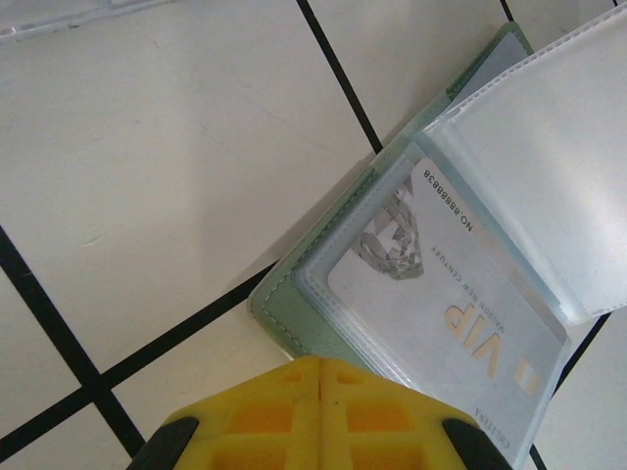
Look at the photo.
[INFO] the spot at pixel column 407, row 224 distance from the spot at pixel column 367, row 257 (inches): 0.7
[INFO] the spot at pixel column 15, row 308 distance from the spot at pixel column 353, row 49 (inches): 4.6
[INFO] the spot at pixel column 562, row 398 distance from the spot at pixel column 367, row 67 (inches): 5.8
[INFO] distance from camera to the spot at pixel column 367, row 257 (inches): 4.2
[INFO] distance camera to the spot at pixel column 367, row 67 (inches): 5.0
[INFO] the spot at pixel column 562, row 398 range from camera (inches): 6.0
